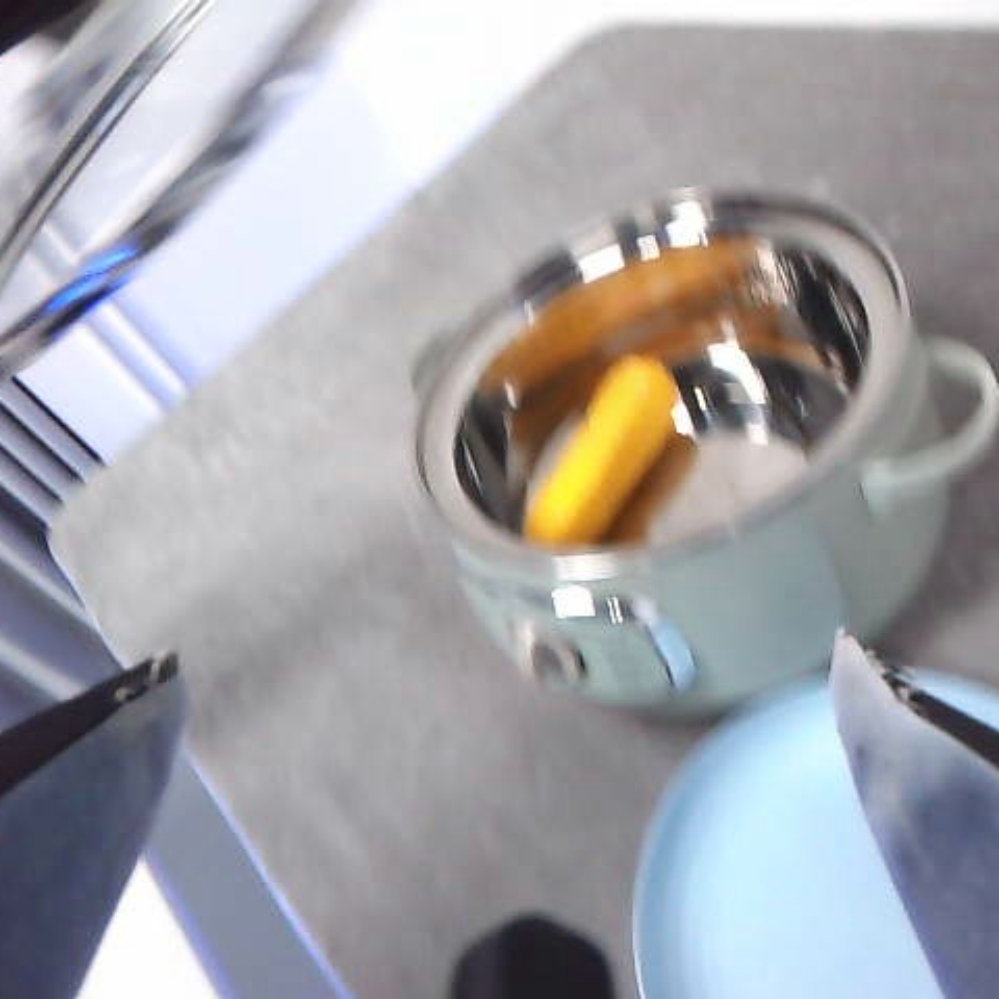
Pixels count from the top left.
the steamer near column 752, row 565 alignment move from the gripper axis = 9 centimeters to the right, 9 centimeters down
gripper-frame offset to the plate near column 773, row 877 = 11 centimeters to the right, 22 centimeters down, 20 centimeters forward
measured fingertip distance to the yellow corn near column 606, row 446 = 36 centimeters
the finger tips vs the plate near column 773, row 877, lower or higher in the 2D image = higher
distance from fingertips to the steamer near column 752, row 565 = 25 centimeters
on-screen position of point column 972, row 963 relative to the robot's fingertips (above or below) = below
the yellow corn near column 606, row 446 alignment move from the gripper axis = 5 centimeters to the right, 8 centimeters down
